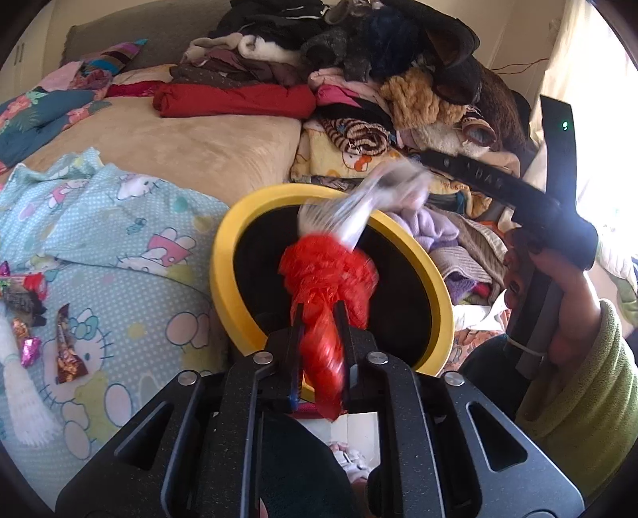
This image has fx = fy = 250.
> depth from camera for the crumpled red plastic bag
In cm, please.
Looking through the camera, the crumpled red plastic bag is about 14.2 cm away.
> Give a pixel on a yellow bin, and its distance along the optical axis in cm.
(x=223, y=255), 18.9 cm
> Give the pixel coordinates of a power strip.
I don't see the power strip anywhere in the frame.
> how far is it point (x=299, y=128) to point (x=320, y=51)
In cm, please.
As the crow flies, point (x=299, y=128) to point (x=320, y=51) is 28.5 cm.
